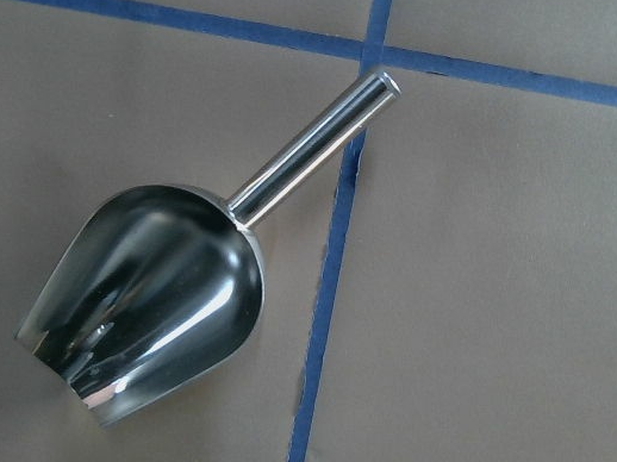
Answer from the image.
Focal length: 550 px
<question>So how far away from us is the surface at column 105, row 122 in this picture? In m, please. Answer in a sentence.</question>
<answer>Looking through the camera, the surface at column 105, row 122 is about 0.302 m away.</answer>
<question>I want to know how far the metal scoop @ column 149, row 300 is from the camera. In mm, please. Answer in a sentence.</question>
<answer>The metal scoop @ column 149, row 300 appears at a camera distance of 286 mm.</answer>
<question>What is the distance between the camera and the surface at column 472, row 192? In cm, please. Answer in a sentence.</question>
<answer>The range from the camera to the surface at column 472, row 192 is 30.6 cm.</answer>
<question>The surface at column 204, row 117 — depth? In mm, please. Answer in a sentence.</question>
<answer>The depth of the surface at column 204, row 117 is 302 mm.</answer>
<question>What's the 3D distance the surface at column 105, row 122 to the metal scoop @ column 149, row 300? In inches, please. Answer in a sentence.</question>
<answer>Taking depth into account, the surface at column 105, row 122 and the metal scoop @ column 149, row 300 are 4.0 in apart.</answer>
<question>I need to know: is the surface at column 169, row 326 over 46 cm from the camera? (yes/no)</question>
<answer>No.</answer>
